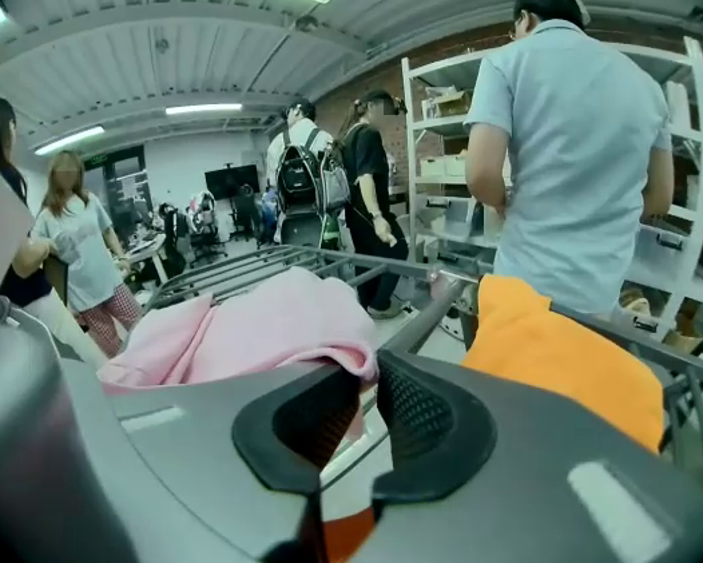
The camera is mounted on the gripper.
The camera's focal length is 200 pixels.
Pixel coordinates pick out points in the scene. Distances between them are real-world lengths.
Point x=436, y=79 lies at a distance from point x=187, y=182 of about 5.0 m.
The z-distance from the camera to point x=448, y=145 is 1.5 m.
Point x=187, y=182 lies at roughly 3.5 m from the camera.
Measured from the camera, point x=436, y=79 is 1.0 m away.
